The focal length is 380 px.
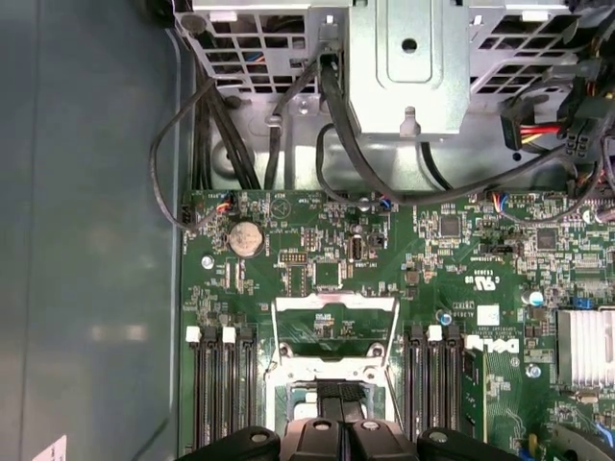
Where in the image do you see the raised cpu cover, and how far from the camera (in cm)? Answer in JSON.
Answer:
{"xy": [330, 300], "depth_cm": 22.1}

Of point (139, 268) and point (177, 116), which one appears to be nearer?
point (139, 268)

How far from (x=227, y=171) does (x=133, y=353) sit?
0.410ft

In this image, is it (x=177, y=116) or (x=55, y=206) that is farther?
(x=177, y=116)

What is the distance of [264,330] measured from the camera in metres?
0.23

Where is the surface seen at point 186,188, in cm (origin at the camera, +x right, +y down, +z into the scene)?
(-7.5, -3.0, 24.1)

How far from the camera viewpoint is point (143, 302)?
18.7cm

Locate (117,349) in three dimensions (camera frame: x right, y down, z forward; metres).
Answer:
(-0.081, 0.048, 0.162)

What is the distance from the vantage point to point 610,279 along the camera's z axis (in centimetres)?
22.5

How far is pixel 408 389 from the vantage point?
223mm

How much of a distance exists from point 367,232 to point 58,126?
0.16m

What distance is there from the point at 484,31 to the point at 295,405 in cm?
21.5

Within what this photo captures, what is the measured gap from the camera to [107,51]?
0.15 meters

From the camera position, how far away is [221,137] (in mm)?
243

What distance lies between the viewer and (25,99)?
0.365 ft

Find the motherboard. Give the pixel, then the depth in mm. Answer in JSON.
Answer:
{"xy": [287, 231], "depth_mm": 230}

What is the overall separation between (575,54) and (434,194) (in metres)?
0.10

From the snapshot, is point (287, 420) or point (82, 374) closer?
point (82, 374)

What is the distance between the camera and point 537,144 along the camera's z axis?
23.4 centimetres
